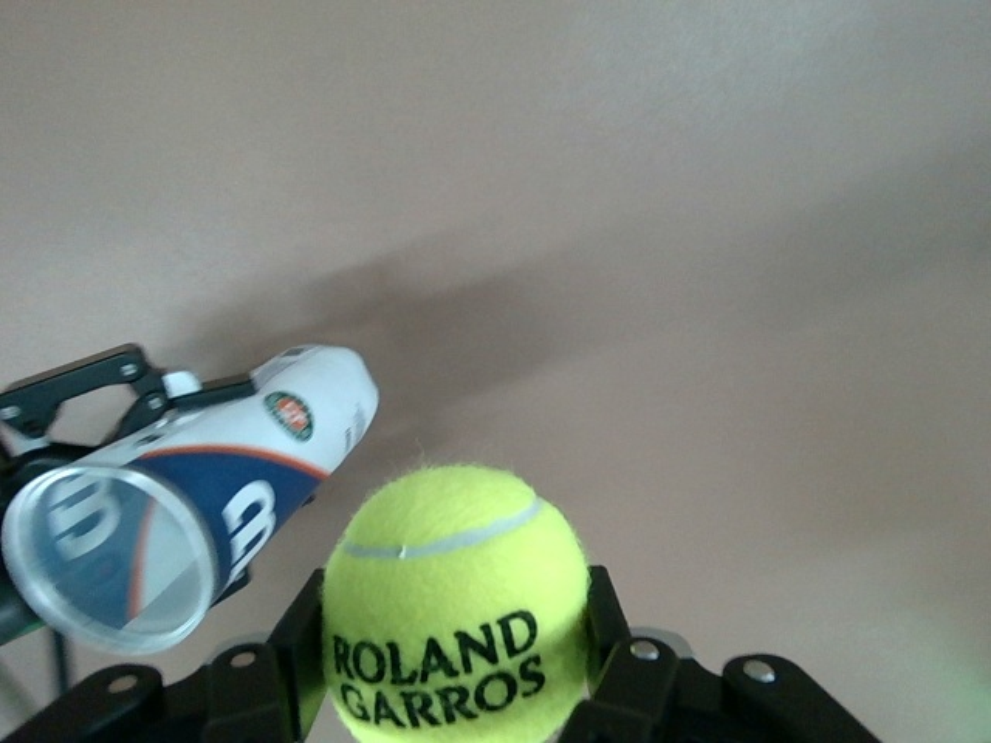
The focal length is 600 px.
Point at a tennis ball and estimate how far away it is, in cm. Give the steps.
Location: (456, 579)
Edge pixels: (322, 603), (584, 603)
Apparent size = 584 - 322 = 262 px
True size: about 5.6 cm
Distance = focal length * true size / apparent size = 600 * 5.6 / 262 = 12.8 cm
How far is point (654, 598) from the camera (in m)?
0.498
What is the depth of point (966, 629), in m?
0.499
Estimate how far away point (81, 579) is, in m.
0.214
